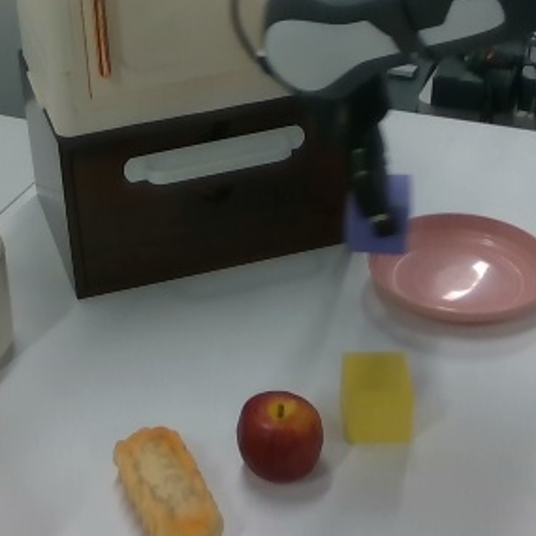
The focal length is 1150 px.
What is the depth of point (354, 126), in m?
1.075
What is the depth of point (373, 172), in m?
1.067
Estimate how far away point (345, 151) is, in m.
1.115
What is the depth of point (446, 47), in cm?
82.9
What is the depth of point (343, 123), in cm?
107.5
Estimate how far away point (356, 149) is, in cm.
108.9
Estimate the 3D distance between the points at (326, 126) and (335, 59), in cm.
20.7
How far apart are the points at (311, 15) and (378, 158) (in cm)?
26.4
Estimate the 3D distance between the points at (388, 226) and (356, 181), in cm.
8.3
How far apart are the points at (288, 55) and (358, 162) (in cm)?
21.1
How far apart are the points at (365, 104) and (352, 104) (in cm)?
1.3
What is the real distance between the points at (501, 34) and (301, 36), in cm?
15.6
